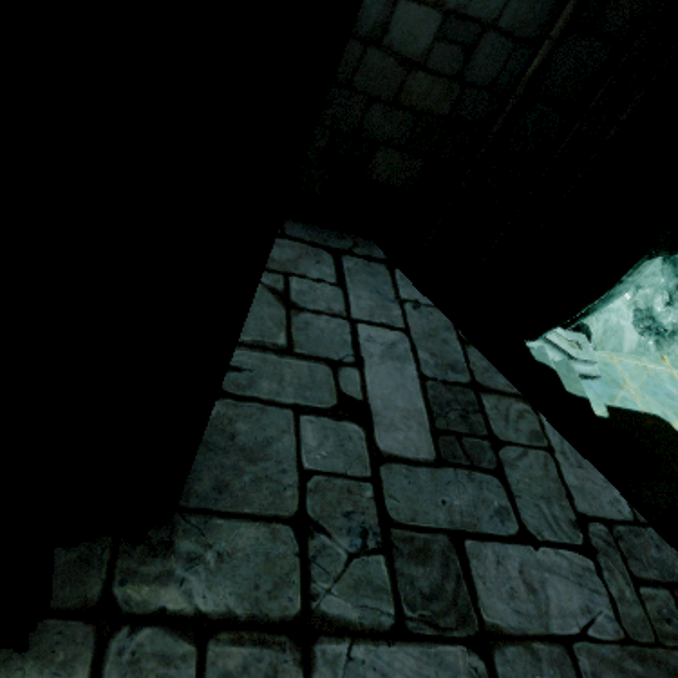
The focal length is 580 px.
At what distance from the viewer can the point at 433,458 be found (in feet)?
12.0

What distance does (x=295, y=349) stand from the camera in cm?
387

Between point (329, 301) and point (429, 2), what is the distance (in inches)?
81.5

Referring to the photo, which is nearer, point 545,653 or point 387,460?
point 545,653

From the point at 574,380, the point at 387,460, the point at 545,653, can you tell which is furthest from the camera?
the point at 574,380

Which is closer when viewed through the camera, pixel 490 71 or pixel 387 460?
pixel 387 460

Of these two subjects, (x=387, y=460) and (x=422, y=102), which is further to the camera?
(x=422, y=102)

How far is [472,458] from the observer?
150 inches

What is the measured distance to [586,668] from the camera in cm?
308

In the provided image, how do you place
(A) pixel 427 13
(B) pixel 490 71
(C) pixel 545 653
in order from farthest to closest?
(B) pixel 490 71
(A) pixel 427 13
(C) pixel 545 653

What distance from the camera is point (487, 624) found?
9.93ft

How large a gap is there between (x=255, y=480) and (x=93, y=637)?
1070 mm

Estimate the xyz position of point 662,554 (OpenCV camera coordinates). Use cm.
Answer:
(206, 138, 384)

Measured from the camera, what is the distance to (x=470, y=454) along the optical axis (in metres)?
3.82

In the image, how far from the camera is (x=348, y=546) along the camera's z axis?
9.94ft

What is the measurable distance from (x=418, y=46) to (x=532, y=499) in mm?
3100

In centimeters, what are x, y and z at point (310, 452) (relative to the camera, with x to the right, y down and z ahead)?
(-17, 66, 333)

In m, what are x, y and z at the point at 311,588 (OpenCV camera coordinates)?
(-0.14, 1.22, 2.79)

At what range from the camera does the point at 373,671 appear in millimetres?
2637

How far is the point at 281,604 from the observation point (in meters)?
2.68

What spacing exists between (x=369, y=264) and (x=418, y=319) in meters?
0.65

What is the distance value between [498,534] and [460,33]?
324 cm

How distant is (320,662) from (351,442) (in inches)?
49.5
